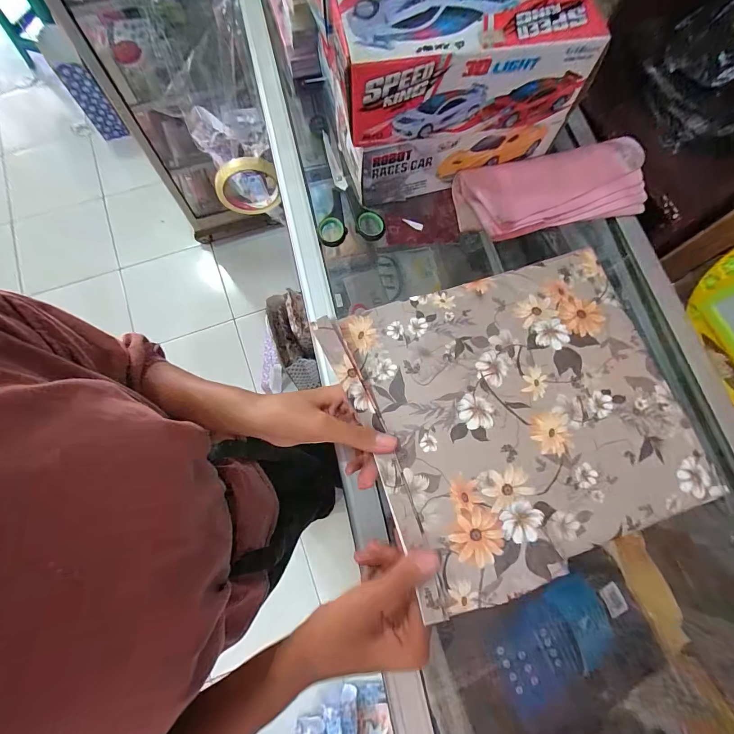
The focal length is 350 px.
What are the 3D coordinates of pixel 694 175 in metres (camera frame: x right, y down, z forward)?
(0.569, -0.332, 0.610)

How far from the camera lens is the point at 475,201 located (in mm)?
373

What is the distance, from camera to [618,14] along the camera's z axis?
58.6 cm

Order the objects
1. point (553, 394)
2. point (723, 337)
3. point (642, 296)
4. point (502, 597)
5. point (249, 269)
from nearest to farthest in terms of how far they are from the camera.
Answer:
point (502, 597) → point (553, 394) → point (723, 337) → point (642, 296) → point (249, 269)

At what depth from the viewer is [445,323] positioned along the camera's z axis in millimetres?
278

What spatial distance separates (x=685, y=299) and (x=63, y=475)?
80.5 centimetres

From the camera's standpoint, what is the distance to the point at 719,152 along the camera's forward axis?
0.596 m

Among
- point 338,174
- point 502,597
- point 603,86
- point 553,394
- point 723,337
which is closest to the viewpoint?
point 502,597

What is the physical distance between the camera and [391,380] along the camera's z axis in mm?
273

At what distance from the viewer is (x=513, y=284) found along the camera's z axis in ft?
0.955

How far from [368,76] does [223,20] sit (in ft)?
1.426

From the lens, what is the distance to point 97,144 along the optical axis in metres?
1.480

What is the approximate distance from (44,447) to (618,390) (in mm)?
375

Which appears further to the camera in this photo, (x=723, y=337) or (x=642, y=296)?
(x=642, y=296)

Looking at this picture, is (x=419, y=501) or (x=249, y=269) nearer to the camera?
(x=419, y=501)

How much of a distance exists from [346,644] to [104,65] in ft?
3.873

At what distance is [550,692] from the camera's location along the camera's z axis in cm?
38.3

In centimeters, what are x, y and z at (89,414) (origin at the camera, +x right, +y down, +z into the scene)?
(-17.2, 3.0, 21.8)

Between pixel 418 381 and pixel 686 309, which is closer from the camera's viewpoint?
pixel 418 381

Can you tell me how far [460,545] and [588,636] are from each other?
1.035 ft

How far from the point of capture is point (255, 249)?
4.922 feet

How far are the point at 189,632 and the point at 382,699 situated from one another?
125.9 centimetres

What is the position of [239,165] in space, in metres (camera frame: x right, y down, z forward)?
(-0.168, -0.265, 0.463)
